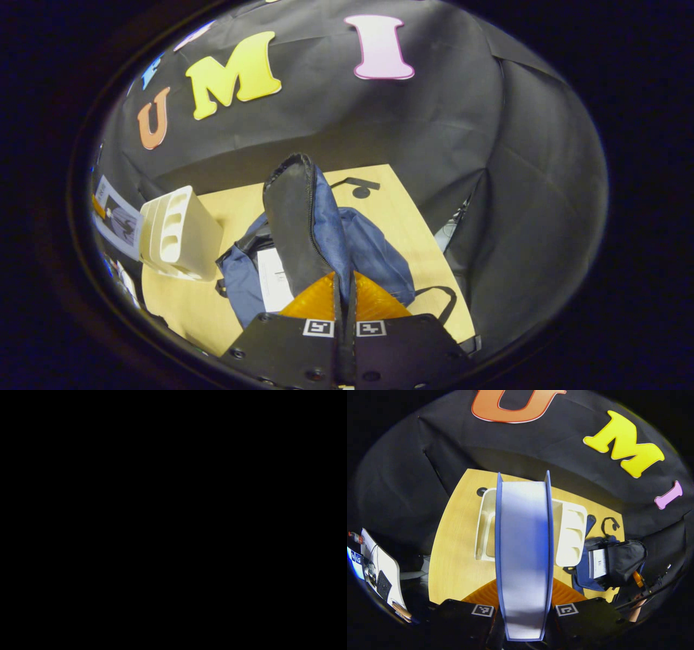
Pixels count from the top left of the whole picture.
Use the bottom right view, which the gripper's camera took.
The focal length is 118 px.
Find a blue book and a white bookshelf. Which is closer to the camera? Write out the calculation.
Blue book: pixel (524, 558), depth ≈ 9.1 cm
White bookshelf: pixel (571, 536), depth ≈ 38.3 cm
Compare the depths: 9.1 < 38.3
Closer: blue book
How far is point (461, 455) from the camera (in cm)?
39.9
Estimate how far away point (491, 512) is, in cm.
47.3
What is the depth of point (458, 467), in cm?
49.3
